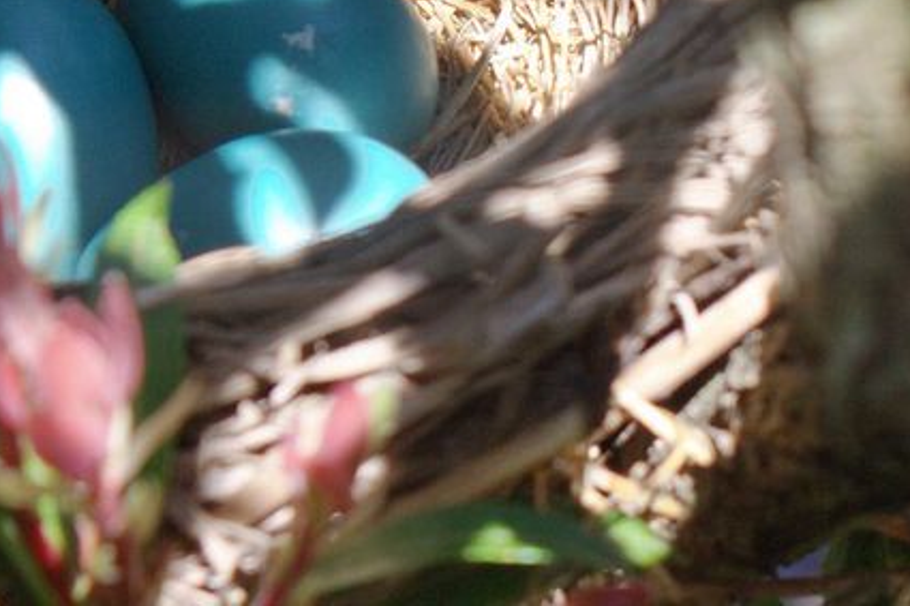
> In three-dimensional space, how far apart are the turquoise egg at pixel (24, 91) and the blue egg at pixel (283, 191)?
32 mm
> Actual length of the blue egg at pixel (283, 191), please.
28 mm
